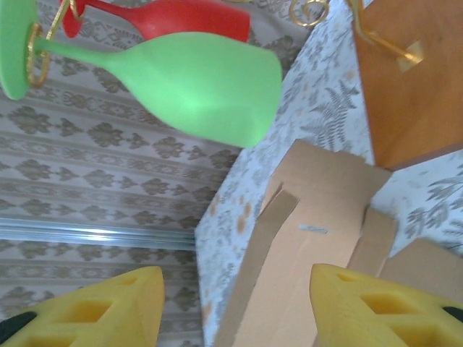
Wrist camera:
depth reading for the paper box seen at (320, 189): 10.3 inches
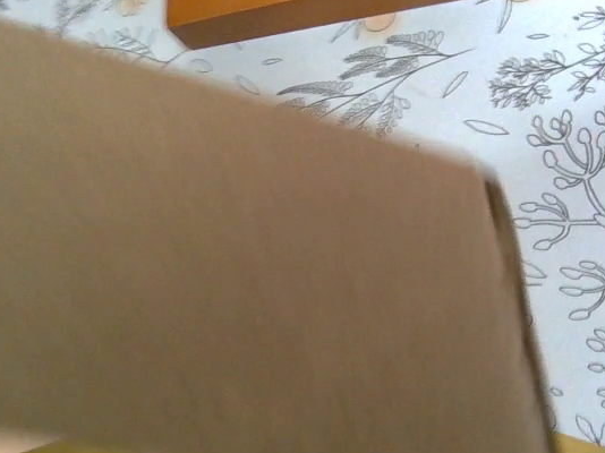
depth reading for the wooden block seen at (210, 14): 6.5 inches
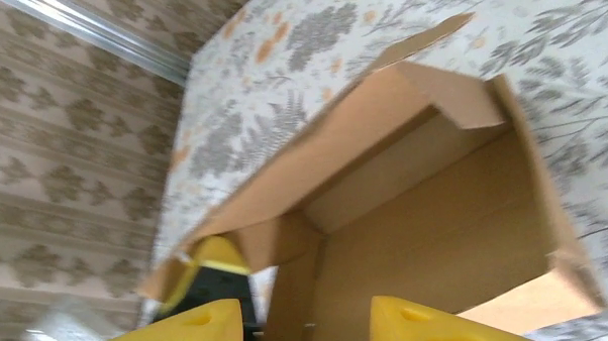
depth reading for the box seen at (414, 194): 11.0 inches
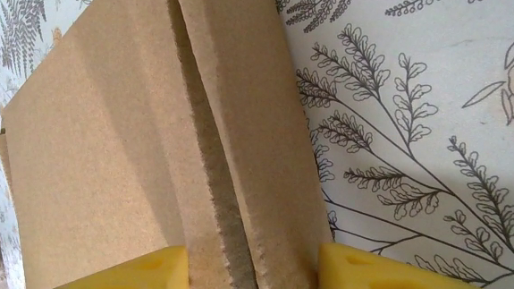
depth reading for the box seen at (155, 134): 3.7 inches
